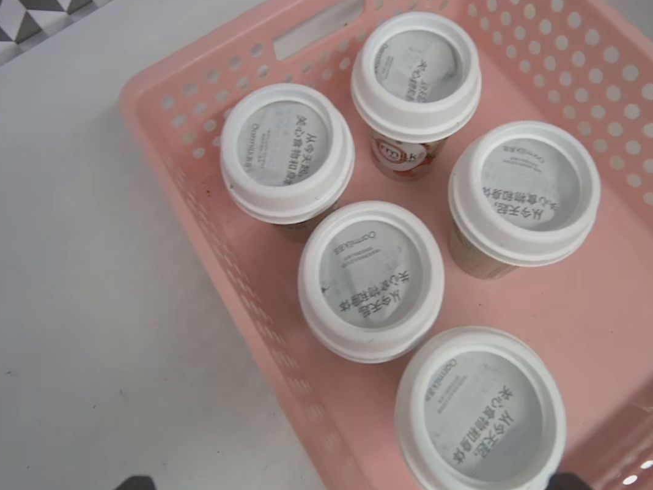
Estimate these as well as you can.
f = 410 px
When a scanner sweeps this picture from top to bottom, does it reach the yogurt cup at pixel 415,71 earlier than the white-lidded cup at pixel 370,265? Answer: Yes.
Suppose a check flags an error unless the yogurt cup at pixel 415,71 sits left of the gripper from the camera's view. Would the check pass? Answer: No.
